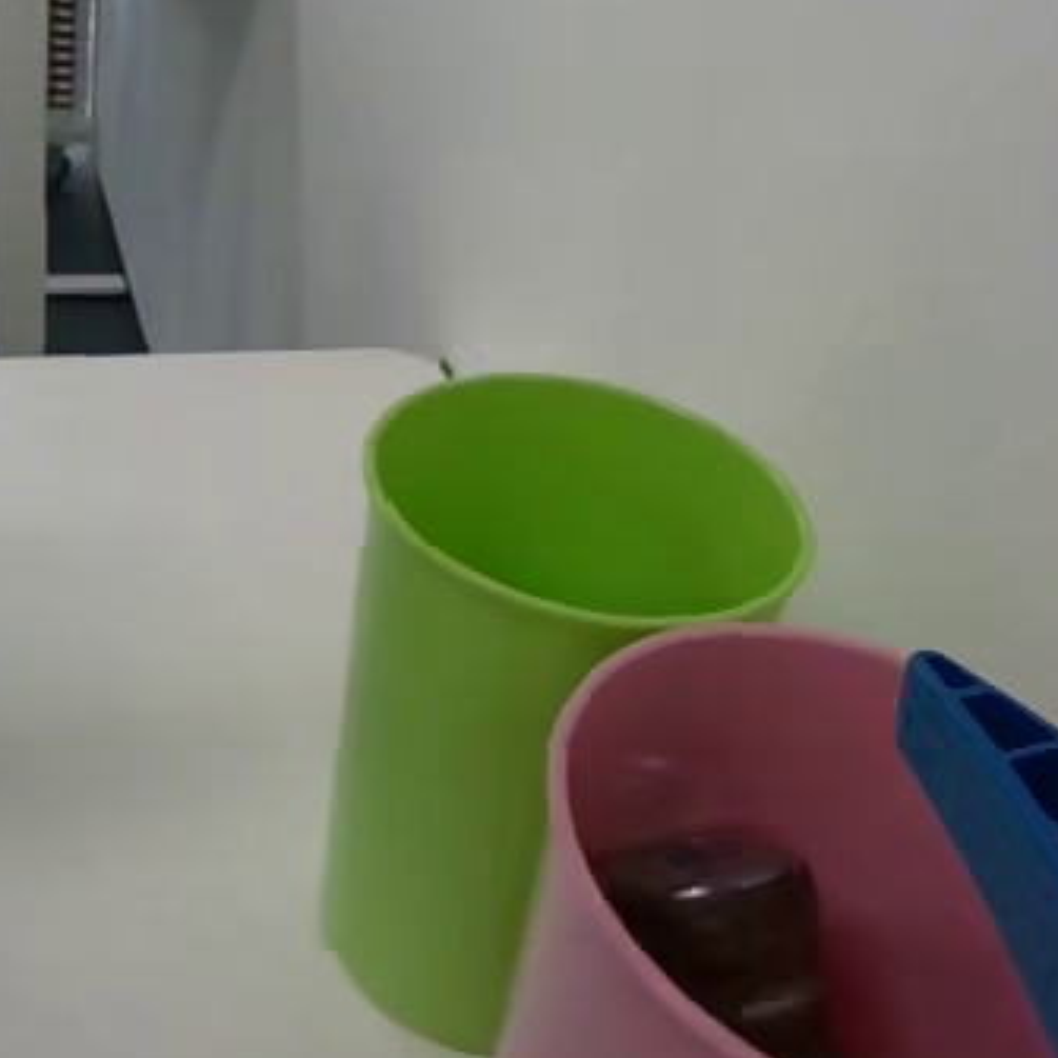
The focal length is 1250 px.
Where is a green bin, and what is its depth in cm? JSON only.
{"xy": [500, 551], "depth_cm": 54.2}
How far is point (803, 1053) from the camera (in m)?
0.402
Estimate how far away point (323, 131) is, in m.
1.352
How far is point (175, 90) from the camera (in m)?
2.193
